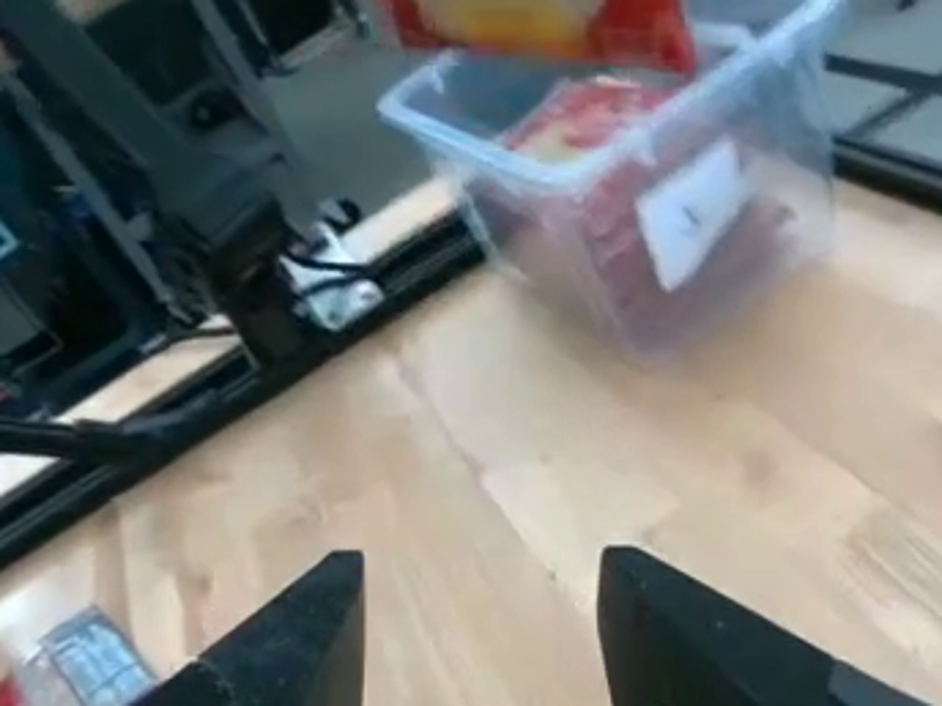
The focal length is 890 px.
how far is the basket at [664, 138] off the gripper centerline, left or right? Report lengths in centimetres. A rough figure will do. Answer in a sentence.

The side-to-side move that centers the gripper on the basket at [664, 138] is 12 centimetres to the right.

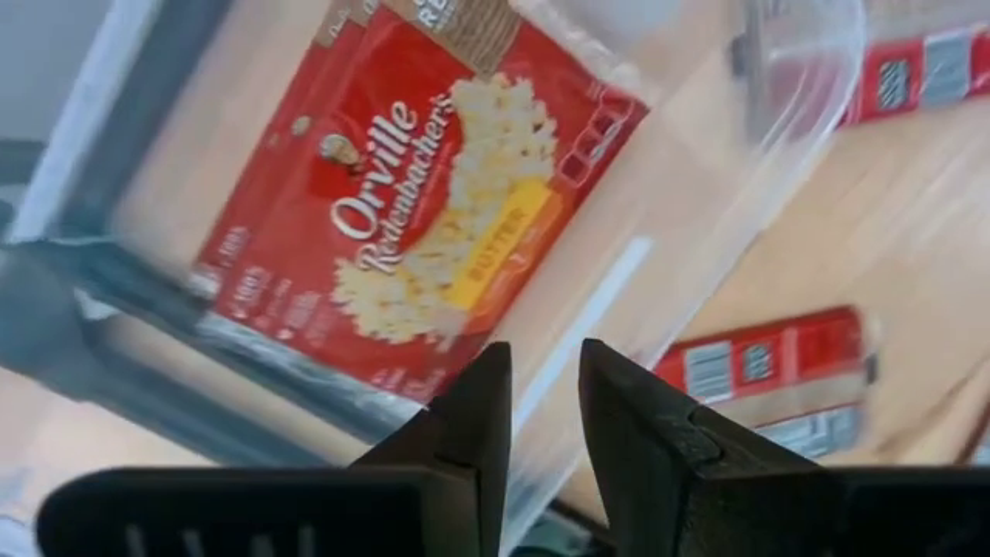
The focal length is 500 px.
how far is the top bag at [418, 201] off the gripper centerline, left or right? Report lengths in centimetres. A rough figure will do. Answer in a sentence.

The side-to-side move that centers the gripper on the top bag at [418, 201] is 4 centimetres to the left.

